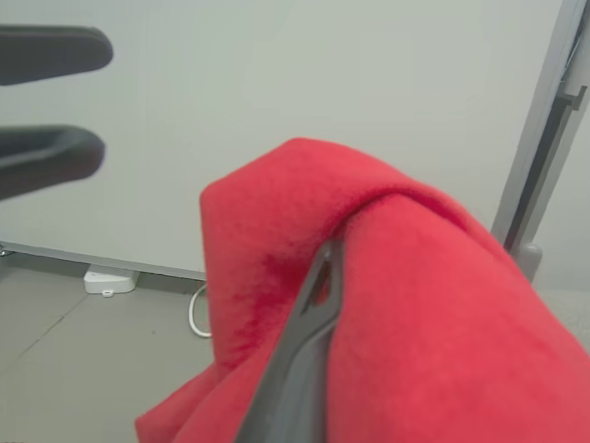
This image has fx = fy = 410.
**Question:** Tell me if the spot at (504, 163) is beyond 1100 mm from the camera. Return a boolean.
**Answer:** False

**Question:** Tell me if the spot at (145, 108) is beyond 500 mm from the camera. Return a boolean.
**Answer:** True

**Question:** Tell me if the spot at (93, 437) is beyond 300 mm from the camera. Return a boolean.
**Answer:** True

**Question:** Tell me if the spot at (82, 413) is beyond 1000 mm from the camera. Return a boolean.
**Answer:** False

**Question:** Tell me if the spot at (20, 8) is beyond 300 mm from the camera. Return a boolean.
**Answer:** True

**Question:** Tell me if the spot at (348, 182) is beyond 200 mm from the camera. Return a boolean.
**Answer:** False

